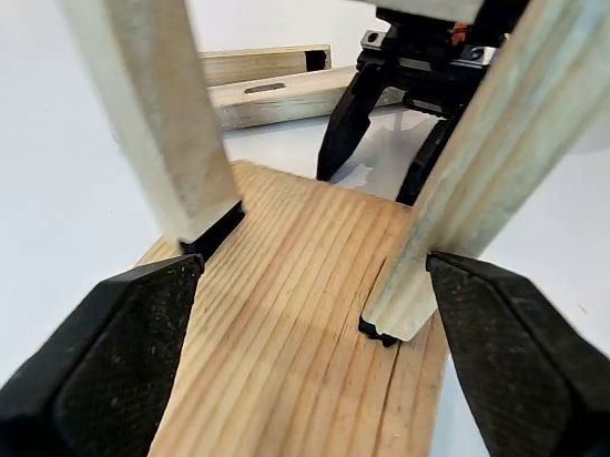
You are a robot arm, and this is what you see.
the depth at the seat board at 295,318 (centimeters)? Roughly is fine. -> 14cm
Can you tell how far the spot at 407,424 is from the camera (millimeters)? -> 110mm
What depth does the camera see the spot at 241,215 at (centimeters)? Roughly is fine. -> 17cm
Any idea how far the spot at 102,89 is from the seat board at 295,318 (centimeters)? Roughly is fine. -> 10cm
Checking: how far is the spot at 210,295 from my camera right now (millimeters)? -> 145mm
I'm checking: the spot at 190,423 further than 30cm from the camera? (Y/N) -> N
